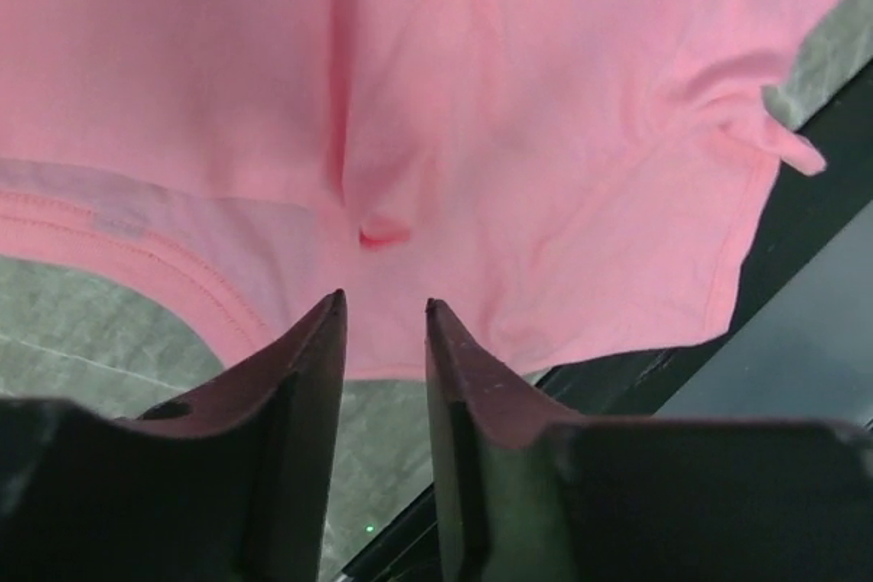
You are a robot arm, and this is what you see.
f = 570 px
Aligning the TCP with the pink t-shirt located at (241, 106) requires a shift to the left.
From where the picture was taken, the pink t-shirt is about 18.8 cm away.
